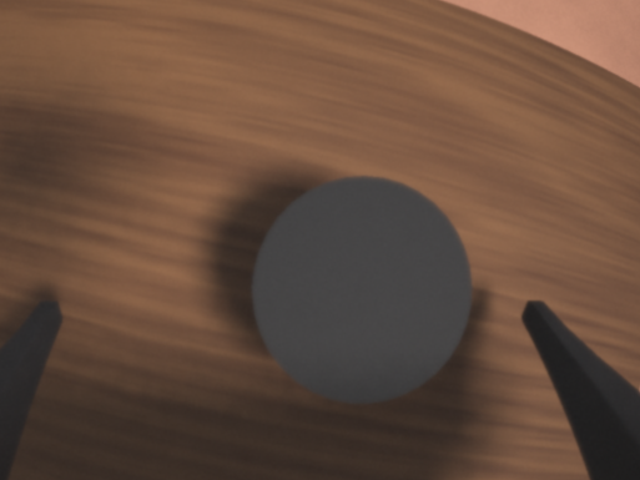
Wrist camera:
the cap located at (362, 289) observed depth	88mm.
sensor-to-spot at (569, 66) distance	134mm.
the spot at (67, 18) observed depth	112mm.
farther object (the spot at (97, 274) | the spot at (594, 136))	The spot at (594, 136).
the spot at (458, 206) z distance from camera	123mm.
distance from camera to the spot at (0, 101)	107mm.
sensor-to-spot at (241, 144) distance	116mm.
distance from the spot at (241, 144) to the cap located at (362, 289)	52mm.
